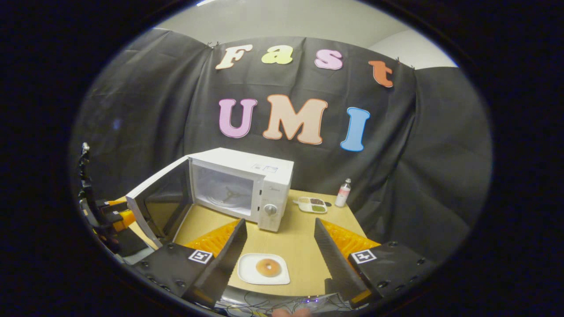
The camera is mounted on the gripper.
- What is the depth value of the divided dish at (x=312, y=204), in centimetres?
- 73.4 cm.
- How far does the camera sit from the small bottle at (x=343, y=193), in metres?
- 0.742 m.
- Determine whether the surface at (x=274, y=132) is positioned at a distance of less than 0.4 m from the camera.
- No.
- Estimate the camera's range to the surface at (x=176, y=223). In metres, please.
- 0.383 m.
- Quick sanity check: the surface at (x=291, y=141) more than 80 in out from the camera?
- No.
